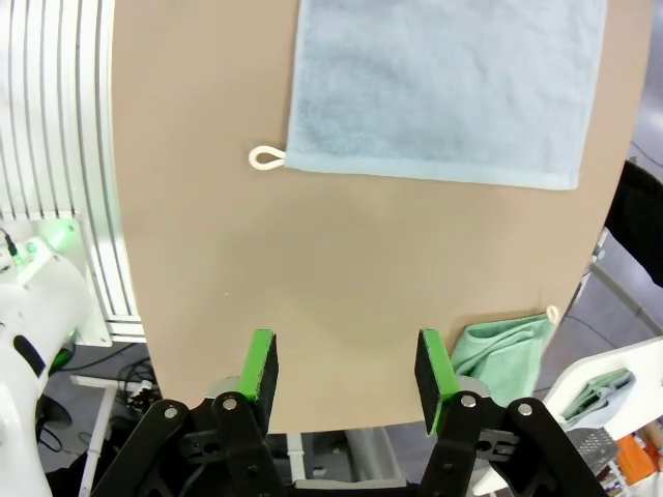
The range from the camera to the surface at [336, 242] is 38.0 cm.
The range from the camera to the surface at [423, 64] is 30.0 cm.
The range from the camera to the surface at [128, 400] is 162.5 cm.
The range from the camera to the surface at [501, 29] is 28.7 cm.
